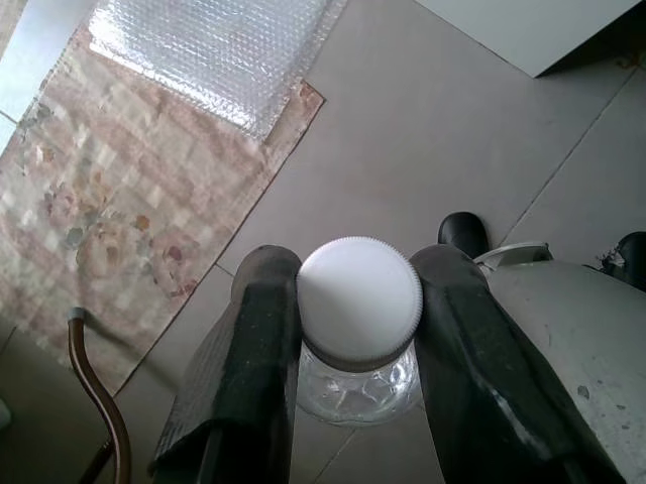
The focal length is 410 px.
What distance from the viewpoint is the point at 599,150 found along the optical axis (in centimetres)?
57.2

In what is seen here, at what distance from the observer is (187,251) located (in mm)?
669

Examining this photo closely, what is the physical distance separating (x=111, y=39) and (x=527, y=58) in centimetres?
60.9

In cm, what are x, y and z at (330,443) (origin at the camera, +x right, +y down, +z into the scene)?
(0.5, 34.0, 67.2)

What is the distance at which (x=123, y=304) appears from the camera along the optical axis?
69.2 cm

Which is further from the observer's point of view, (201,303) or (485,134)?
(201,303)

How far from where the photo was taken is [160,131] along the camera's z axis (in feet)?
2.103

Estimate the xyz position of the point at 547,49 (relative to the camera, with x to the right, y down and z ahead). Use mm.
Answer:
(265, -229, 488)

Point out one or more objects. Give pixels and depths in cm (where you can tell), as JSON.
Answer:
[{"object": "white ribbed lid", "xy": [358, 300], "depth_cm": 8.0}, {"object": "clear jar", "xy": [358, 378]}, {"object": "thin brown curved rod", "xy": [96, 394], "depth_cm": 59.8}, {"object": "faded floral rug", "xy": [112, 202], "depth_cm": 67.4}]

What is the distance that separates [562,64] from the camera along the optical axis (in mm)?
563

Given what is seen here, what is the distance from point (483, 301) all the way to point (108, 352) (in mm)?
777

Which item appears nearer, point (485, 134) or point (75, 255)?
point (485, 134)

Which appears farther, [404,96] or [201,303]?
[201,303]

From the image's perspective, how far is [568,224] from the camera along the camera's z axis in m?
0.588

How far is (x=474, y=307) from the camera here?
6.9cm

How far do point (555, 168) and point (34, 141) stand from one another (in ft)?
2.715

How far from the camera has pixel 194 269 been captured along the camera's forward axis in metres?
0.671

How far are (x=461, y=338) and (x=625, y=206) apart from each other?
2.148ft
